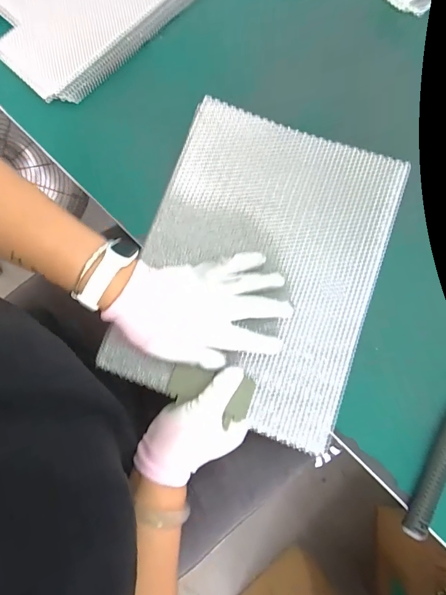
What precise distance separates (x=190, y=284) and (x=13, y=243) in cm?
15.9

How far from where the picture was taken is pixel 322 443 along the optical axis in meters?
0.363

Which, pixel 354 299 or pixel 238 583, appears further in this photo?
pixel 238 583

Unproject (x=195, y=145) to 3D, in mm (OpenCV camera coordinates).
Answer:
(-32, -176, 428)

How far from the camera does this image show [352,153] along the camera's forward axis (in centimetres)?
42.2

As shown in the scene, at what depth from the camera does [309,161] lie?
1.398 feet

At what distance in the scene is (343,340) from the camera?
389mm

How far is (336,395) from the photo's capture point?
37.5 centimetres

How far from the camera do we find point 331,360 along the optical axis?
0.383 meters

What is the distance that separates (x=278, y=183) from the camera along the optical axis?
16.77 inches

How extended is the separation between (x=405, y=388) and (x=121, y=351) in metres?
0.324

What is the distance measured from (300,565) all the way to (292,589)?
6.2 cm

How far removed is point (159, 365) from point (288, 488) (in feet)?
2.766

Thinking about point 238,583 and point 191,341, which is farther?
point 238,583

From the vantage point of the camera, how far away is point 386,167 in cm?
41.8

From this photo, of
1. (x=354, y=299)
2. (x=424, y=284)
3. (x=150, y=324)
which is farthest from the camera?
(x=424, y=284)

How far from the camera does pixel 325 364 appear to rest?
38.2cm

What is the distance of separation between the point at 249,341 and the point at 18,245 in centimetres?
22.8

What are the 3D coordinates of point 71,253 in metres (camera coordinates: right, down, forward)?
(-0.134, -0.039, 0.326)

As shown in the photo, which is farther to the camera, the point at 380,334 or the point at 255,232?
the point at 380,334

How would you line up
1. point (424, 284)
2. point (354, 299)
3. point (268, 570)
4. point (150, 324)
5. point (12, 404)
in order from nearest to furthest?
1. point (12, 404)
2. point (150, 324)
3. point (354, 299)
4. point (424, 284)
5. point (268, 570)

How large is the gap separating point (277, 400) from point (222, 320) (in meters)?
0.100

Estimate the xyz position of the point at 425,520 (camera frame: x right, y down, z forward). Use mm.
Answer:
(189, 208, 345)
